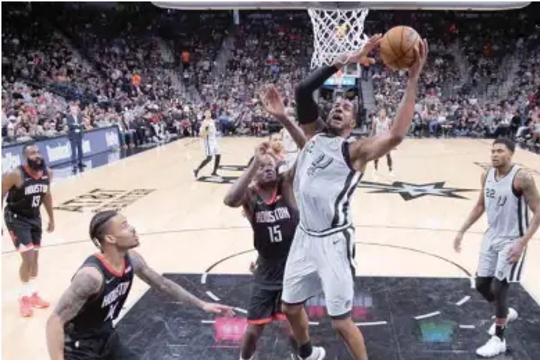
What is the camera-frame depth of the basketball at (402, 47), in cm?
375.4
